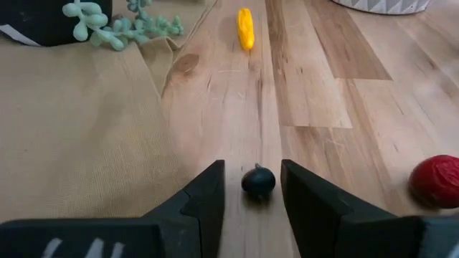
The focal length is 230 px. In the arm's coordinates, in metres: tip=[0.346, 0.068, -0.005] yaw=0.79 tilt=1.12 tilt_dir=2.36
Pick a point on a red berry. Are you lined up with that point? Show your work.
Red berry: pixel (437, 181)
Where the gripper would land if lowered vertically: (256, 169)
Error right in the image: about 0.074 m
Error up in the image: about -0.011 m
Image right, in the arm's axes = (cos(yaw), sin(yaw)) = (cos(0.79), sin(0.79)) = (0.704, 0.710)
Image up, in the arm's axes = (-sin(yaw), cos(yaw)) = (-0.710, 0.704)
Move = error right * image right + error up * image up = 0.074 * (0.704, 0.710) + (-0.011) * (-0.710, 0.704) = (0.060, 0.045) m
Goal = tip + move = (0.346, 0.068) + (0.060, 0.045) = (0.406, 0.113) m
Distance to move = sqrt(0.060^2 + 0.045^2) = 0.075 m
Lined up (within 0.02 m)? 0.075 >= 0.02, so no
